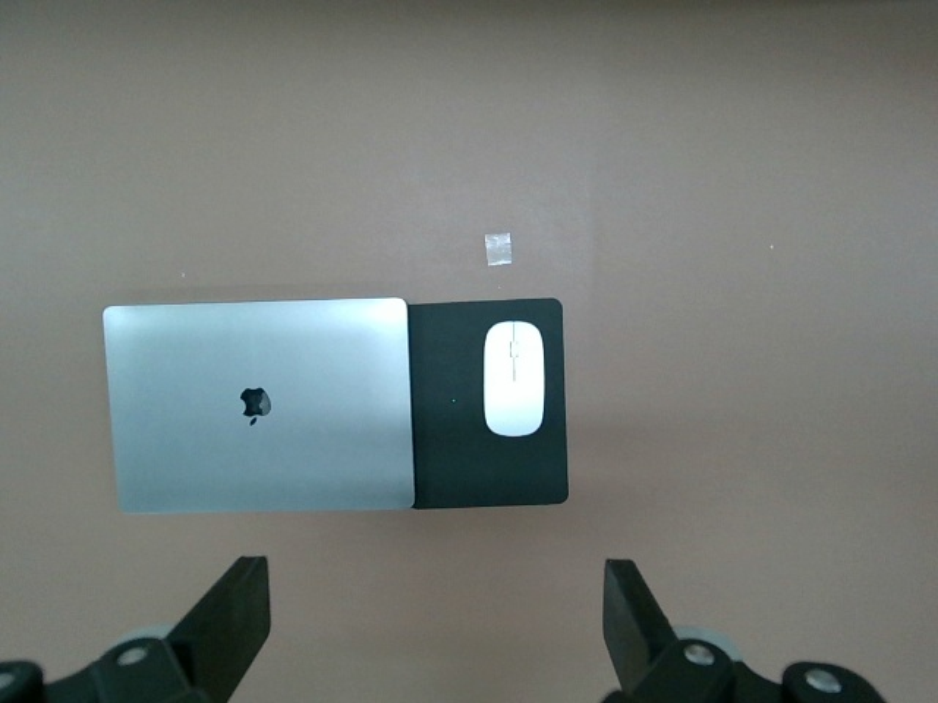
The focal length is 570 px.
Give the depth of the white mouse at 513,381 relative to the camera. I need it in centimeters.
Estimated at 56.1 cm.
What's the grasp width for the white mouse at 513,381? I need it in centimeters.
That'd be about 5.9 cm.
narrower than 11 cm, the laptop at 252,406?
no
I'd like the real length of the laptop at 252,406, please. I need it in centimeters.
My estimate is 30.0 cm.
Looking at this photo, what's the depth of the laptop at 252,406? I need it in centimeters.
Estimated at 55.8 cm.
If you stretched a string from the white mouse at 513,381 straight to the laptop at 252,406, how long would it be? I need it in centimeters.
Straight line: 25.8 cm.
